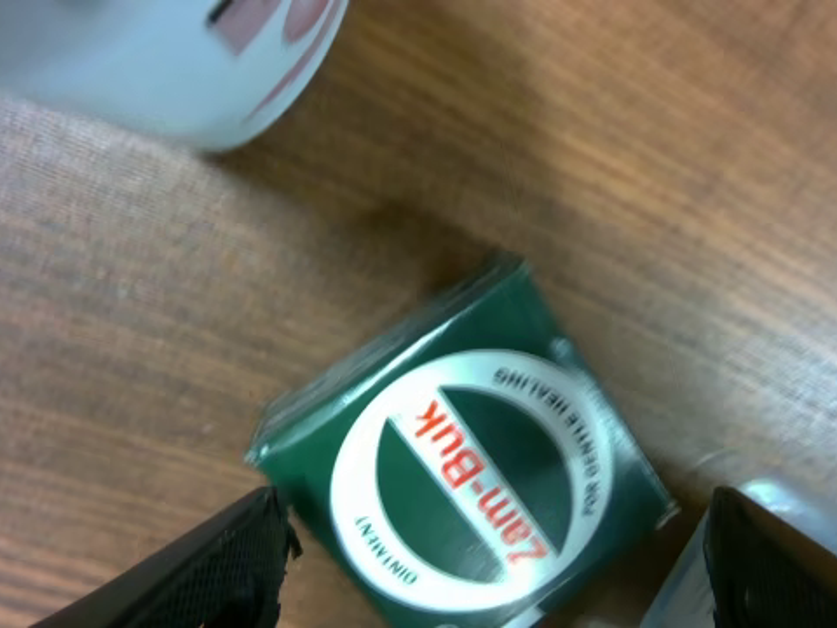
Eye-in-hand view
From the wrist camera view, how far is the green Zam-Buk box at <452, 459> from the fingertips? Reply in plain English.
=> Right now, the green Zam-Buk box at <452, 459> is 1.2 cm from the gripper tips.
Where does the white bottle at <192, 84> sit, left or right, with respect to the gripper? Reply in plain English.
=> Horizontally, the white bottle at <192, 84> is offset from the gripper to the left.
